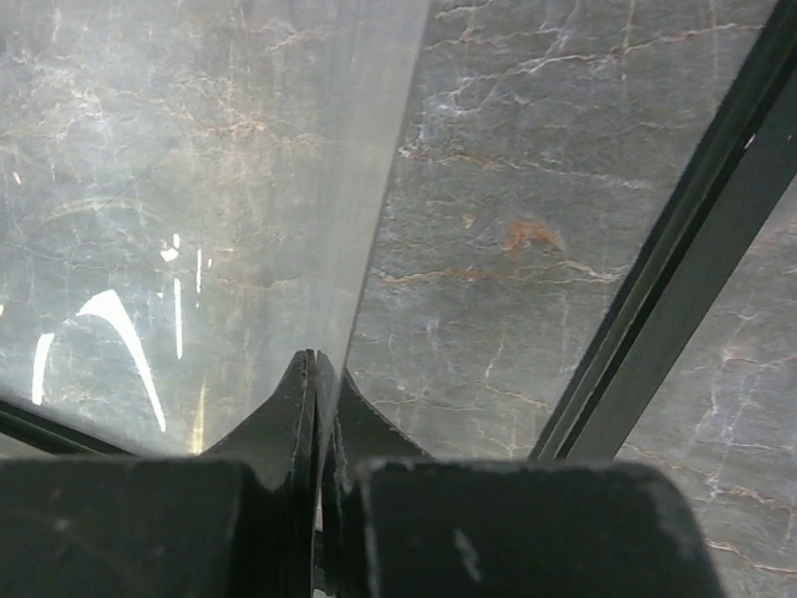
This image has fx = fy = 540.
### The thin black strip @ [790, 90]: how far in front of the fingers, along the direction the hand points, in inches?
Looks like 2.4 inches.

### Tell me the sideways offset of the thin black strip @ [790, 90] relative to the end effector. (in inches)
Just about 5.3 inches to the right.

